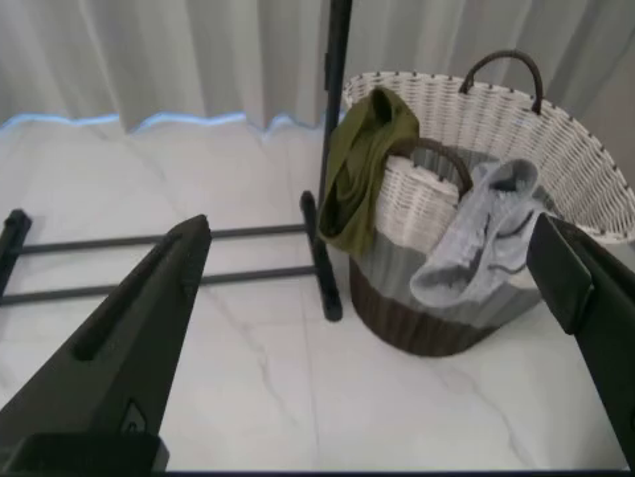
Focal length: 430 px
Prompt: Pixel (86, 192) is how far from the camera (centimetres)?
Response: 118.8 centimetres or so.

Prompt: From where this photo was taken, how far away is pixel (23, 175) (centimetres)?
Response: Approximately 121.5 centimetres.

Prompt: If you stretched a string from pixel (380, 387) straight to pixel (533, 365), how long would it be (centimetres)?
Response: It comes to 35.1 centimetres.

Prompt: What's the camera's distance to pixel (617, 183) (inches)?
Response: About 24.4 inches.

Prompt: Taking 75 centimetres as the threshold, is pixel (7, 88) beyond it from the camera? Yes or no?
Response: Yes

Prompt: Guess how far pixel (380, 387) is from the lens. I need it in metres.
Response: Pixel (380, 387) sits about 0.853 metres away.

